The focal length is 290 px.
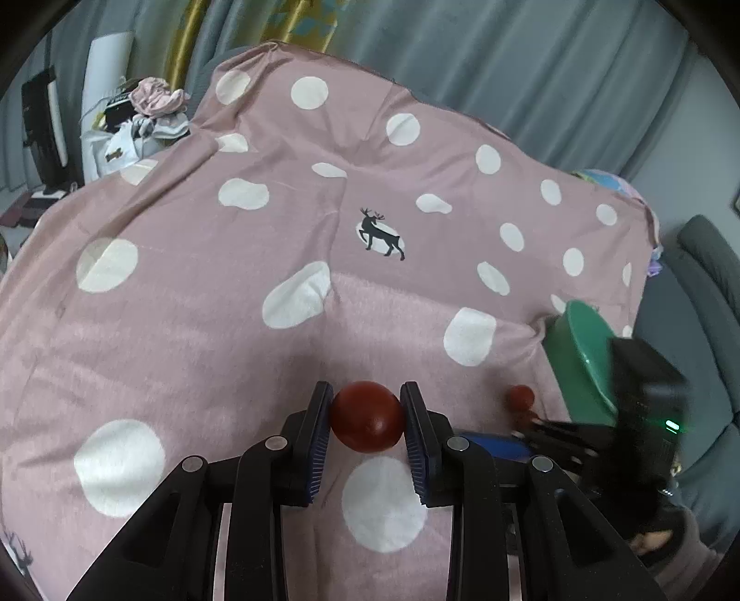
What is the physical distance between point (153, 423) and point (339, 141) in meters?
0.509

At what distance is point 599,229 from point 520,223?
26.4 cm

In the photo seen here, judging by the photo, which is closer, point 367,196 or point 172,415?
point 172,415

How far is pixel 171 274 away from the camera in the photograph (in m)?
0.207

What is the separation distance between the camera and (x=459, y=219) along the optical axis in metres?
0.491

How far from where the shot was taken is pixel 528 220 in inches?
21.87

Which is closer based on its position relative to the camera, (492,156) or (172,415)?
(172,415)

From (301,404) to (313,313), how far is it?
68 mm

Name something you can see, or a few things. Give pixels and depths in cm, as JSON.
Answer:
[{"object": "pink dotted cloth", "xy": [185, 324], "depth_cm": 18.8}]

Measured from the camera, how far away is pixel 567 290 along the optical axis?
55.6 centimetres

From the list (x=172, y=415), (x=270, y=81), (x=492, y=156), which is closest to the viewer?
(x=172, y=415)

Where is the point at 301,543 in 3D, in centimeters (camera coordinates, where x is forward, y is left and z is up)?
(11.5, 3.6, -12.3)

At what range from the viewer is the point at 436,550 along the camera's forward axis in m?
0.149

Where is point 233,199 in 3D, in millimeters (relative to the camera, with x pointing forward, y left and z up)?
(297, 161, 140)

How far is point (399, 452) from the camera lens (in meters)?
0.195

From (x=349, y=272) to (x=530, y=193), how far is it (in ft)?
1.804

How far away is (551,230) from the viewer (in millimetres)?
561

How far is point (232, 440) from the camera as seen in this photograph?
0.477 feet
